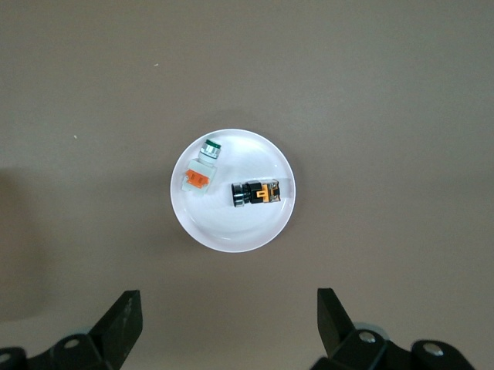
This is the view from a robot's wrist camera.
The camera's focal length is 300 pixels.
(1) Do you know how wide the white plate at (232, 230) is (meters)?
Solution: 0.186 m
(2) From this vantage point, how far off is the orange switch at (258, 194) (meters)?
Solution: 0.419 m
